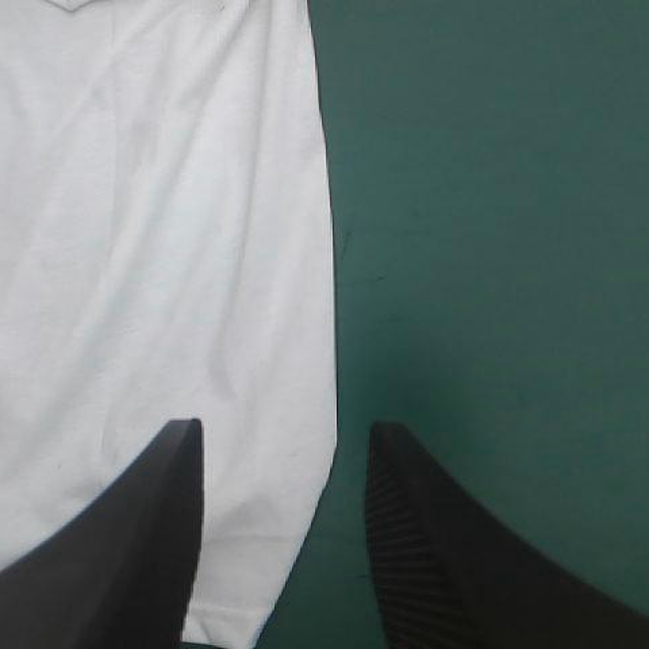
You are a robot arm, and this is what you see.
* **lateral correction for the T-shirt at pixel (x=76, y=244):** 11.1 cm left
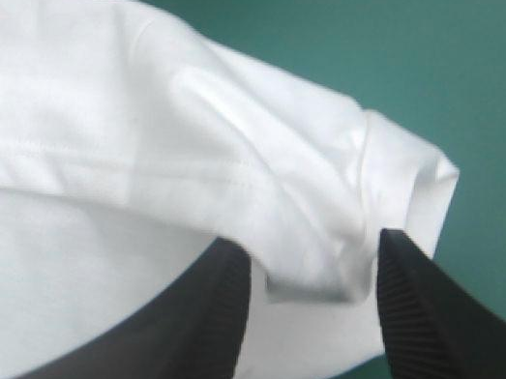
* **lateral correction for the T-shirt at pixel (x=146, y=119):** 6.1 cm left
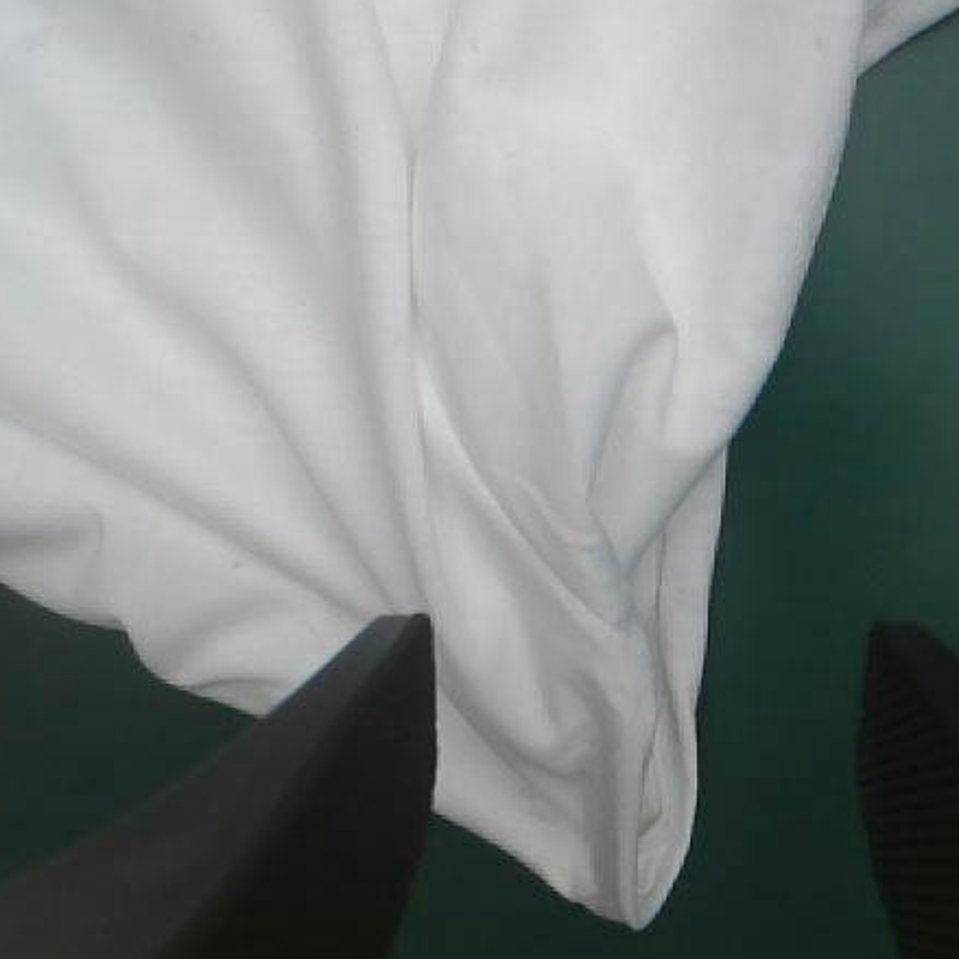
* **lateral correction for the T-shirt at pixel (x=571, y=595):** 1.4 cm left
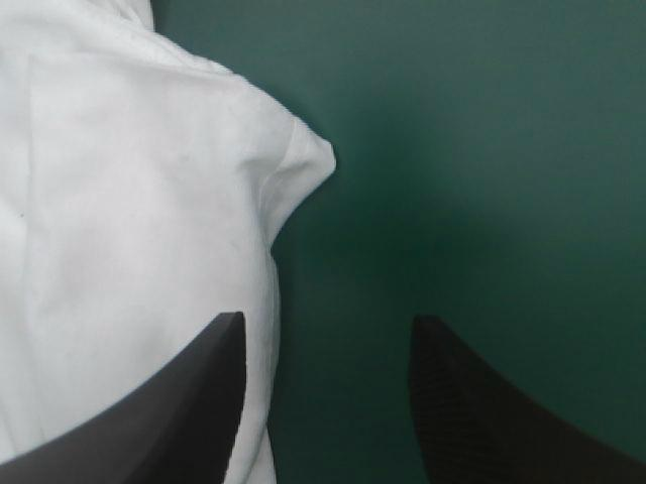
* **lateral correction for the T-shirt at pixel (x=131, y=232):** 6.8 cm left
